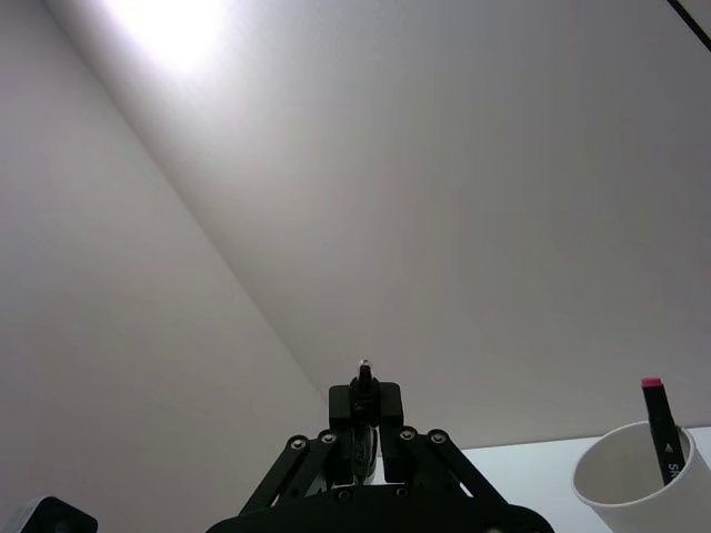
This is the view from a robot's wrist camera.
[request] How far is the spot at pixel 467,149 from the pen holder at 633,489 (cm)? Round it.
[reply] I'd say 36 cm.
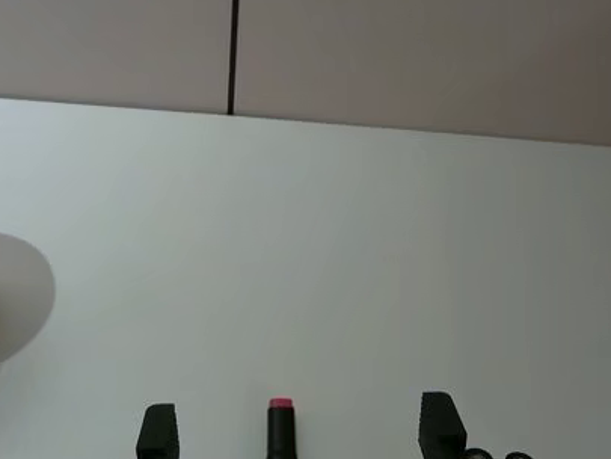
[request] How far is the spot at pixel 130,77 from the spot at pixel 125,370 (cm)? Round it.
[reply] I'd say 21 cm.
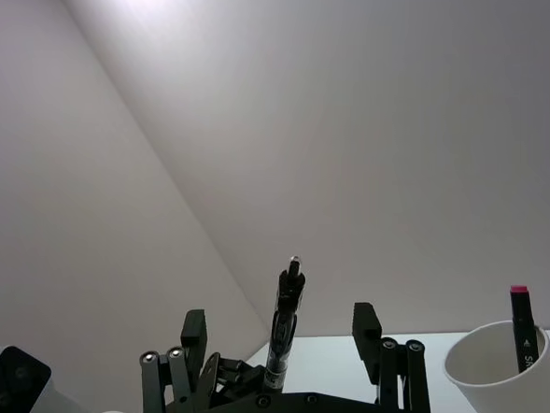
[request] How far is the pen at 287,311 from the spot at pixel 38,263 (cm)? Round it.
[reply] I'd say 73 cm.
